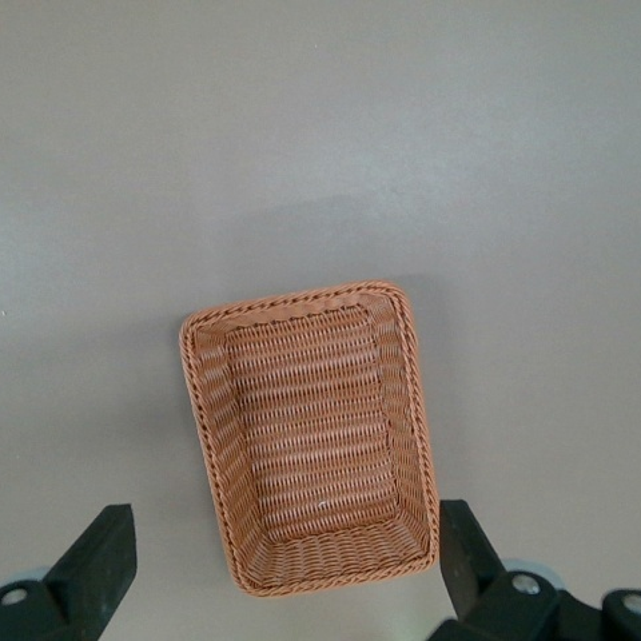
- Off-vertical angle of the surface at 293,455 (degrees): 89
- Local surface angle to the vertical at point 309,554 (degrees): 29
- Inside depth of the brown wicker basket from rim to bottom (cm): 5.4
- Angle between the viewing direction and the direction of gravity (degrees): 9
